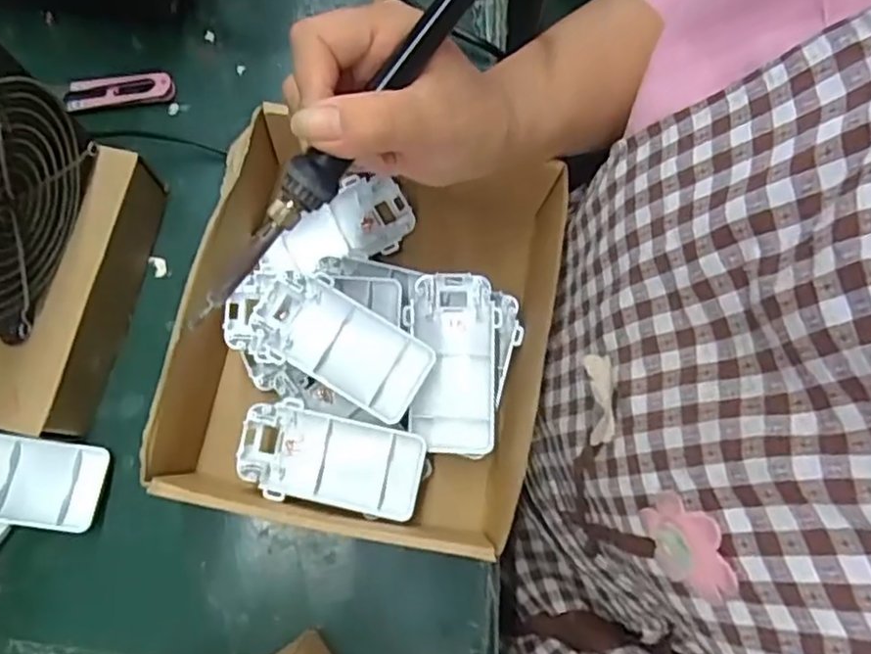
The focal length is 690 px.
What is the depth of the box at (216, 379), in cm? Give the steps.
Edge pixels: (284, 105), (201, 504)
Physical size ≈ 22.5 cm
Size in pixels = √((284 − 201)² + (504 − 105)²) = 408 px
Distance from the camera = focal length × physical size / size in pixels = 690 × 22.5 / 408 = 38.1 cm
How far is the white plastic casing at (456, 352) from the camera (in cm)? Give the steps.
Edge pixels: (450, 274), (453, 455)
Physical size ≈ 9.9 cm
Size in pixels = √((453 − 450)² + (455 − 274)²) = 181 px
Distance from the camera = focal length × physical size / size in pixels = 690 × 9.9 / 181 = 37.7 cm
